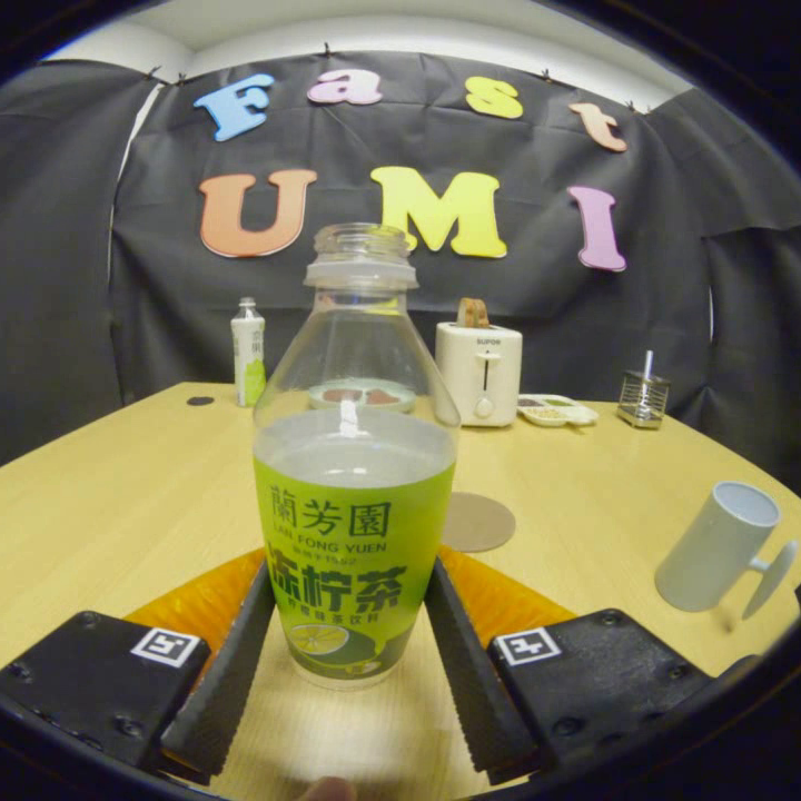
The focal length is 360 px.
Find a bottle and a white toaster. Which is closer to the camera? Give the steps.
Bottle: at (357, 415), depth ≈ 9.1 cm
White toaster: at (475, 352), depth ≈ 48.7 cm
Compare the depths: 9.1 < 48.7
Answer: bottle
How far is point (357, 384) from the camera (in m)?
0.093
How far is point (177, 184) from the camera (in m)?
0.682
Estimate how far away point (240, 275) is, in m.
0.772
